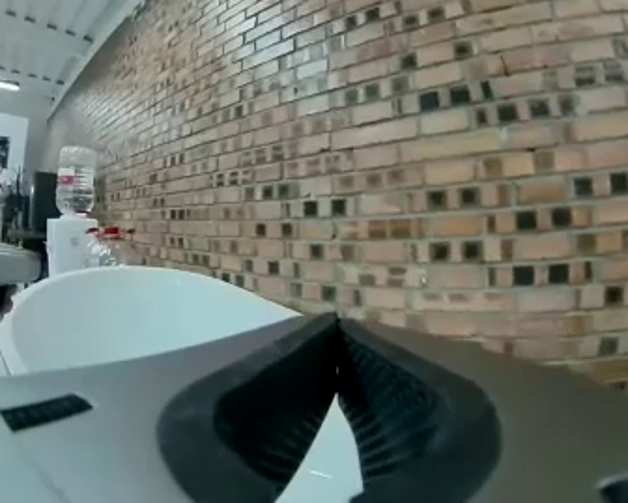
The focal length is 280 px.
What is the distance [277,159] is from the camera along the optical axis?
0.825 m

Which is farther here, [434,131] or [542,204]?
[434,131]

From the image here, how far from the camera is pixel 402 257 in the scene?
66.3 cm

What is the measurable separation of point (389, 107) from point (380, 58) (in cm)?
14.2

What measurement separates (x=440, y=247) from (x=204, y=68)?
113.0 cm

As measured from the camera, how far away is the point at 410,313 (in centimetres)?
67.6

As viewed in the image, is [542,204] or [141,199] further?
[141,199]

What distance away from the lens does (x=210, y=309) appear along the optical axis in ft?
3.179

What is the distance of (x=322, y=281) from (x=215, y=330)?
0.420 m

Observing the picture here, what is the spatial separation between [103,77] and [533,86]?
281.7 centimetres

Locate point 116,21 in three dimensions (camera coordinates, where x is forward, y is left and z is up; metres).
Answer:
(1.656, 1.803, 1.864)

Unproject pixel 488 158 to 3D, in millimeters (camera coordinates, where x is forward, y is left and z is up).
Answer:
(517, -378, 186)

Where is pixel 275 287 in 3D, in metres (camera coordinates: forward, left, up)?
(0.897, 0.119, -0.112)

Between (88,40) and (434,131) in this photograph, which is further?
(88,40)

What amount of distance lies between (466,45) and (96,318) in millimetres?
1272

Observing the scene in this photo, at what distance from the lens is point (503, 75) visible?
17.98 inches

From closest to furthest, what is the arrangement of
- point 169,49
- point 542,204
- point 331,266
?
point 542,204 < point 331,266 < point 169,49

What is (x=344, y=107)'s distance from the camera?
0.677 meters

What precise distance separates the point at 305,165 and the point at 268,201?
17.5 centimetres

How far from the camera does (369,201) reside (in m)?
0.686

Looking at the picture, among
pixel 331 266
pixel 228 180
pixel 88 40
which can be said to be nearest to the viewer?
pixel 331 266

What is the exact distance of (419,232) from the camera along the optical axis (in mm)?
630

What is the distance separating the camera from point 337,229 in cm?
74.7
